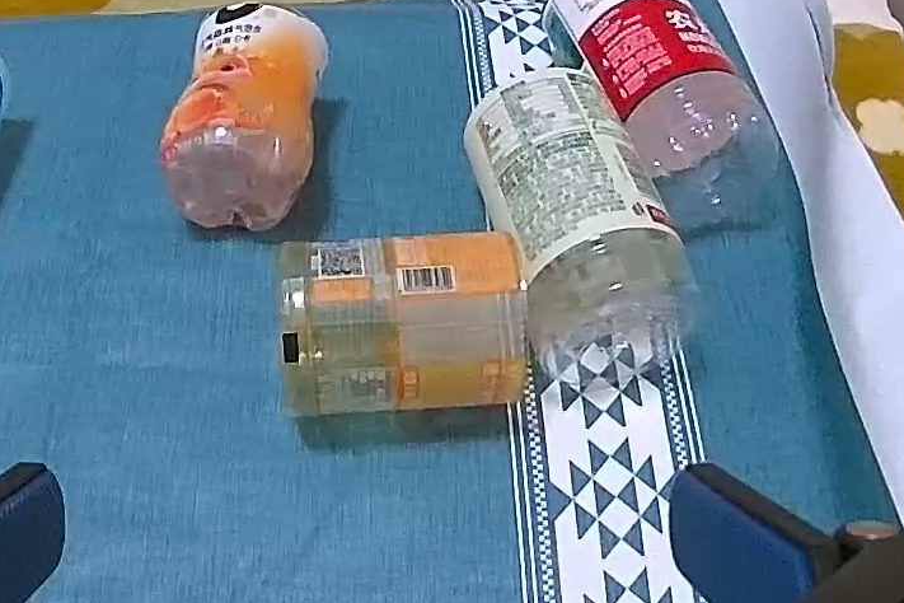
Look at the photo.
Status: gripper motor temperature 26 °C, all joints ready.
Operator: How long is the orange-printed bottle at [244, 129] in actual size? Roughly is fine.
Robot: Approx. 91 millimeters
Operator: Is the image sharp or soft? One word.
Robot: Soft
Operator: Compared to 100 millimeters, is the orange-labelled bottle at [410, 326] wider?
Robot: No
Operator: Estimate the distance from the camera to the orange-printed bottle at [244, 129]. Roughly is fine.
Robot: Approx. 338 millimeters
Operator: how wide the orange-printed bottle at [244, 129] is? Roughly is fine.
Robot: Approx. 53 millimeters
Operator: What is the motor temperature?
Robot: The gripper motor is at 26 °C.
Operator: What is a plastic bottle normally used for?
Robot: Holding drinks
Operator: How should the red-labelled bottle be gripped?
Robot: Gently, around its middle
